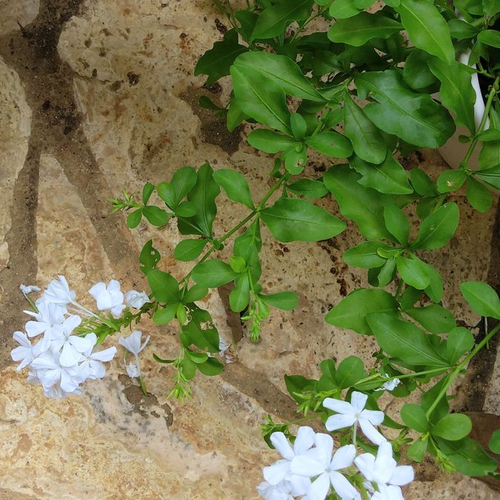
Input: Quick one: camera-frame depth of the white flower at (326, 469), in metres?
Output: Its depth is about 0.526 metres.
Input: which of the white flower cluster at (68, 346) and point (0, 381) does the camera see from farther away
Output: That's point (0, 381).
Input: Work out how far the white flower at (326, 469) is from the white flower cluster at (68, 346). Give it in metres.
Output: About 0.163 metres, straight-line.
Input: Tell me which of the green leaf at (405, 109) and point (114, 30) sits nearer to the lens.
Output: The green leaf at (405, 109) is nearer the lens.
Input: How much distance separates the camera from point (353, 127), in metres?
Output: 0.606 metres.
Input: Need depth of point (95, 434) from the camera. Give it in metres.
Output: About 0.797 metres.
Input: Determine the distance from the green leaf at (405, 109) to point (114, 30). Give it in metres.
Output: Estimated: 0.310 metres.
